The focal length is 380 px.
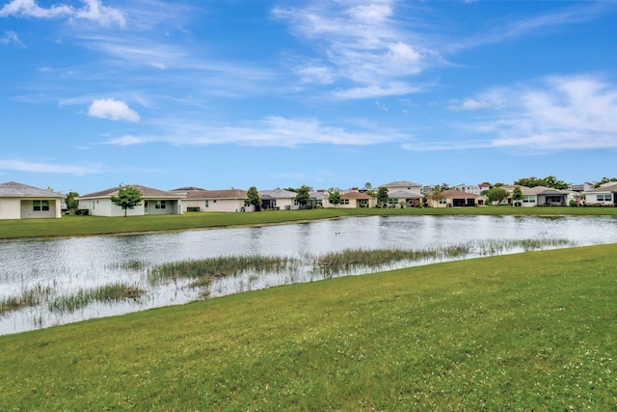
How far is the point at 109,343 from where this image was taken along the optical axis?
9.93 metres

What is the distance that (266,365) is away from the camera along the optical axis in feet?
26.6

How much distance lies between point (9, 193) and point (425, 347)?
66.4m

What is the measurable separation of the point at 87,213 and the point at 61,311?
69711 mm

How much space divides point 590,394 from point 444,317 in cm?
389

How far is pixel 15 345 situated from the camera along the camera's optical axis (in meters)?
10.2

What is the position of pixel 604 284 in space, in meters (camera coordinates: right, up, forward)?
(9.27, -2.44, 12.01)

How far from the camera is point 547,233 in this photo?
1592 inches

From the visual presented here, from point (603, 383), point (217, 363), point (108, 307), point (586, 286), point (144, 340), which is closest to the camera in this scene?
point (603, 383)

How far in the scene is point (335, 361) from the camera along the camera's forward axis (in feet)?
26.7

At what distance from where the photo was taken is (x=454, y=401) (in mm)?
6531

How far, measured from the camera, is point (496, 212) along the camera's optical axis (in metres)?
77.6

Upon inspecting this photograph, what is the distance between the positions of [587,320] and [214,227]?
1921 inches

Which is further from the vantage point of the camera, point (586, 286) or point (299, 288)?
point (299, 288)

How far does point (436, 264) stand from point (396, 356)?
47.3 feet

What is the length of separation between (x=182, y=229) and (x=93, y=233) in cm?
1024

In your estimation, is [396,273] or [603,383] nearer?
[603,383]

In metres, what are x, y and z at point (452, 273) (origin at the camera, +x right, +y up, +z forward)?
(6.27, -2.93, 16.70)

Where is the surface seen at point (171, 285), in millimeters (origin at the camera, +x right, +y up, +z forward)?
(-7231, -4161, 20219)

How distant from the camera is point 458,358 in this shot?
7844 mm

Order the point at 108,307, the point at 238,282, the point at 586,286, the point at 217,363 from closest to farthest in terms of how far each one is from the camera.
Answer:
the point at 217,363 → the point at 586,286 → the point at 108,307 → the point at 238,282

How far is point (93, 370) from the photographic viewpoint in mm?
8336

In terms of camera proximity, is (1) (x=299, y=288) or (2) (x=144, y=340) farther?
(1) (x=299, y=288)
